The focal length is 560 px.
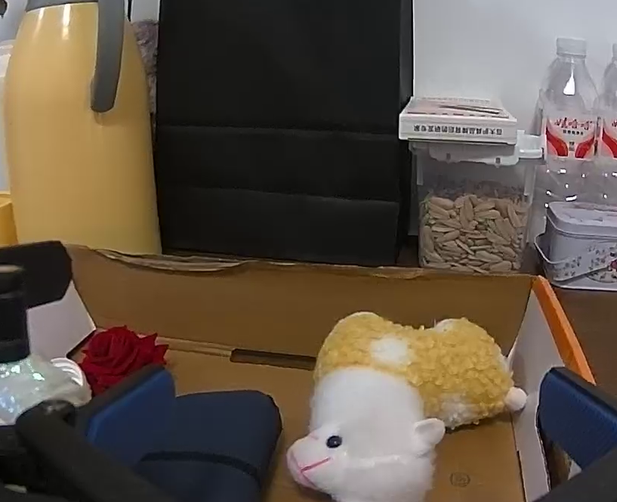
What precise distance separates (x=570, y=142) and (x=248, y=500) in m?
0.457

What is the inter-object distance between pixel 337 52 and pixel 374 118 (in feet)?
0.227

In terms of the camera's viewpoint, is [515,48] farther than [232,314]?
Yes

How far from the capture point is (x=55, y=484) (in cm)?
7.5

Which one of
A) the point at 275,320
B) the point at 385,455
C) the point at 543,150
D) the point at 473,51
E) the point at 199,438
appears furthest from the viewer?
the point at 473,51

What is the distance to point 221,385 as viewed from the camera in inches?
13.28

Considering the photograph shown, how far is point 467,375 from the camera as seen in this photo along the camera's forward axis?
26.6cm

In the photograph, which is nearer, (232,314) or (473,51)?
(232,314)

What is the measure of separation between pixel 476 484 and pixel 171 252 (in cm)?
42.3

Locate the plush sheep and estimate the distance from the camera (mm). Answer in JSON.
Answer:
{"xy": [404, 395], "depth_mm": 243}

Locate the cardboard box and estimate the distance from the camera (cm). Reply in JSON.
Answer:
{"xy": [299, 296], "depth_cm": 34.6}

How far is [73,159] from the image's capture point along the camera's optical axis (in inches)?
16.94

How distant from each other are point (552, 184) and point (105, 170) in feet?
1.371

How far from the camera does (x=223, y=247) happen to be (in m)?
0.569

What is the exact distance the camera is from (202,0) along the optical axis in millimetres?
510

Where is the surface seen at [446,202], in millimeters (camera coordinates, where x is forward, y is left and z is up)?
(483, -121, 42)

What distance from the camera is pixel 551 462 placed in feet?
0.704

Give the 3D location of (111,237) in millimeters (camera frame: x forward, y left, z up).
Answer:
(463, 170, 11)

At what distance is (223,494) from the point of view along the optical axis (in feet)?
0.658
